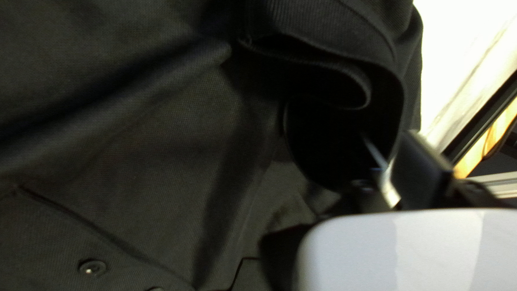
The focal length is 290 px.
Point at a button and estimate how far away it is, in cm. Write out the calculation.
Pixel: (93, 267)
Edge pixels: (79, 266), (106, 269)
Span in the image = √((106 − 79)² + (269 − 266)²) = 27 px
Actual span ≈ 1.3 cm
Depth = focal length × actual span / span in the image = 290 × 1.3 / 27 = 14.0 cm
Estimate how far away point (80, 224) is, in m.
0.130
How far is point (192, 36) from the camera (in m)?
0.118
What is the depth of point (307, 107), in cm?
15.9
